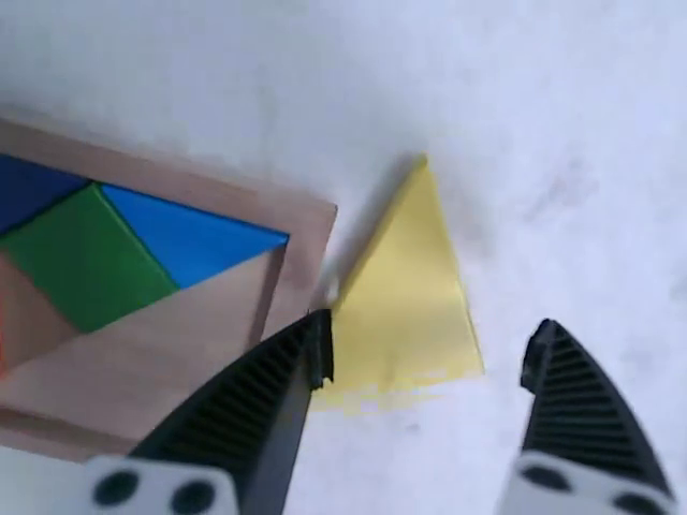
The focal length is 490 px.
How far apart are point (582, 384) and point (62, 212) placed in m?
0.14

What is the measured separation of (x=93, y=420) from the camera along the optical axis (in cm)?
17.9

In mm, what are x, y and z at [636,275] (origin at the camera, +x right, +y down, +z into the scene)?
(89, 7, 145)

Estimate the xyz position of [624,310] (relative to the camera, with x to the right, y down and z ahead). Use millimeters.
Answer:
(89, 19, 151)

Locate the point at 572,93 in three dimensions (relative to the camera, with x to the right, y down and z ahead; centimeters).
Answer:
(5.8, -3.9, 12.1)

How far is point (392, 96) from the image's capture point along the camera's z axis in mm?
124

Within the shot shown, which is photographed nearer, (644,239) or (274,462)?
(274,462)

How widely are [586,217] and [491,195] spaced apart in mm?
28

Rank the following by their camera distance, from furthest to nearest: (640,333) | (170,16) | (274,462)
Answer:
1. (640,333)
2. (170,16)
3. (274,462)

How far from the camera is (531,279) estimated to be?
0.15 meters

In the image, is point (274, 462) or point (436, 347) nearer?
point (274, 462)

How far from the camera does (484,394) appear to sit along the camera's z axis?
169mm

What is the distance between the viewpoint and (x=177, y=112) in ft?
0.42

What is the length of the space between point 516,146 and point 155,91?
0.10 m

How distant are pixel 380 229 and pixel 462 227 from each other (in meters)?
0.02

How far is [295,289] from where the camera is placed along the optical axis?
147 mm

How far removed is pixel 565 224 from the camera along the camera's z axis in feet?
0.45

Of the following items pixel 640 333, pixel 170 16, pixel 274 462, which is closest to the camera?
pixel 274 462

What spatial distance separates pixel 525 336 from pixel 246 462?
0.11 meters

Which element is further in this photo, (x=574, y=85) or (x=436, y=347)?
(x=436, y=347)

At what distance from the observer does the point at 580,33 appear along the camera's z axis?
115 millimetres

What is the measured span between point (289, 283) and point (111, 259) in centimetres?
5.3

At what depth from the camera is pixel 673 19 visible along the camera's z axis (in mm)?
112
